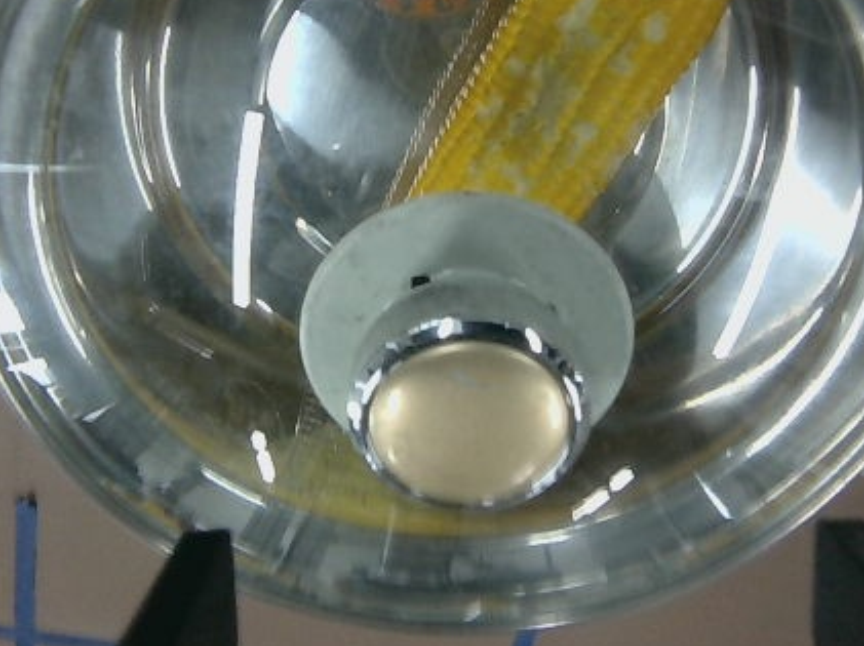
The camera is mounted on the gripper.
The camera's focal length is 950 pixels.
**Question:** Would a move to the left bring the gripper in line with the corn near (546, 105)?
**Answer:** No.

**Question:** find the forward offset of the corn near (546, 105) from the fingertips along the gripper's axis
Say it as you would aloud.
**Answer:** One hundred two millimetres.

